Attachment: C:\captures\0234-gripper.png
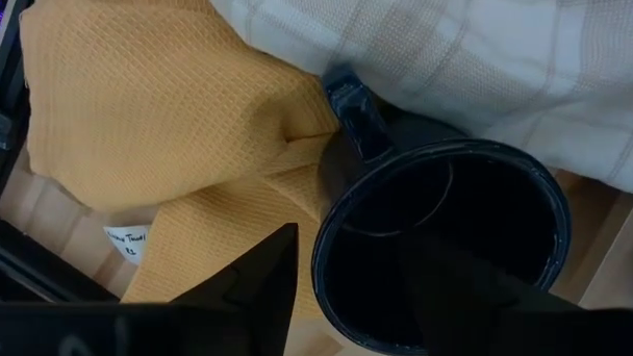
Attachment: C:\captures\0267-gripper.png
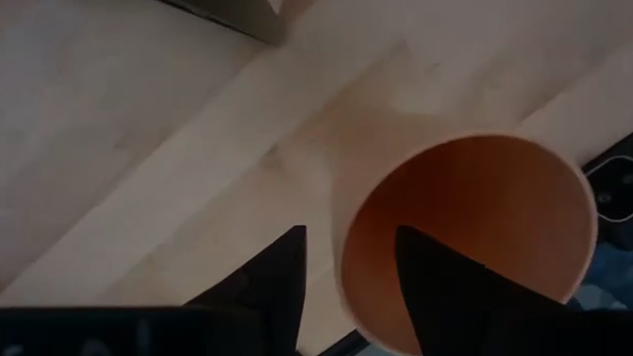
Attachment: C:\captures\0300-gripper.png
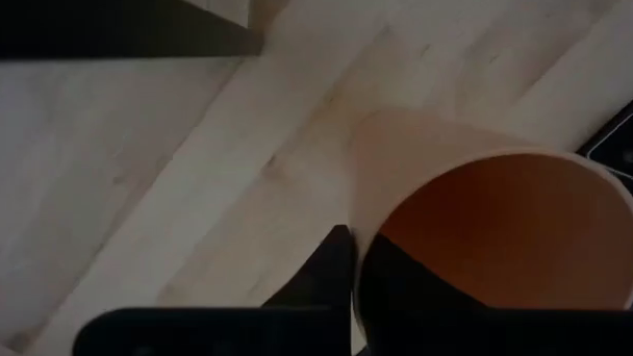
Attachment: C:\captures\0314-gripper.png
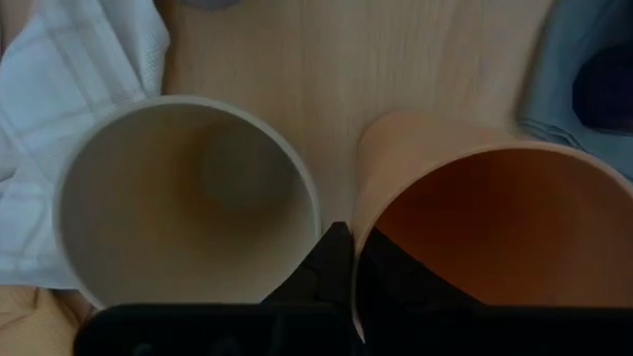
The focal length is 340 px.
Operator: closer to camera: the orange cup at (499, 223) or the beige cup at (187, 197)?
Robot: The orange cup is closer to the camera.
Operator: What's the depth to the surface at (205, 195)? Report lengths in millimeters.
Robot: 208mm from the camera.
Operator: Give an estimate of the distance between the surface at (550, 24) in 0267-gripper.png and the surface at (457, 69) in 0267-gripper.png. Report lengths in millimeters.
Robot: It comes to 65mm.
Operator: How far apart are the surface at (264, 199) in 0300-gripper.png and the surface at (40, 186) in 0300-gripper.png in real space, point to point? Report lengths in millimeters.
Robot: 146mm
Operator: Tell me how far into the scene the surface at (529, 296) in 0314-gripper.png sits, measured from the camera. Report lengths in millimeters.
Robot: The surface at (529, 296) in 0314-gripper.png sits about 112mm away.
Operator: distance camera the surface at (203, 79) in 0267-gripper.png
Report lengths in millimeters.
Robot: About 211mm from the camera.
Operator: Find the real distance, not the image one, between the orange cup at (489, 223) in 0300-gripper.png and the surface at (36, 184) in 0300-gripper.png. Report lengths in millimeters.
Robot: 269mm or so.
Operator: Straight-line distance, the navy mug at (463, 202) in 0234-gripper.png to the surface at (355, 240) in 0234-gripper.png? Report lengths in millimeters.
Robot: Roughly 65mm in a straight line.
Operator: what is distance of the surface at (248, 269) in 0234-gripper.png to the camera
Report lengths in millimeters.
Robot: 72mm, roughly.
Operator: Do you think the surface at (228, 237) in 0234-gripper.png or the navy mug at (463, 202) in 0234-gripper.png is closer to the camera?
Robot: Looks like the navy mug at (463, 202) in 0234-gripper.png.
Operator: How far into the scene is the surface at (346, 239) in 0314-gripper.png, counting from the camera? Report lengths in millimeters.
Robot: Estimated at 90mm.
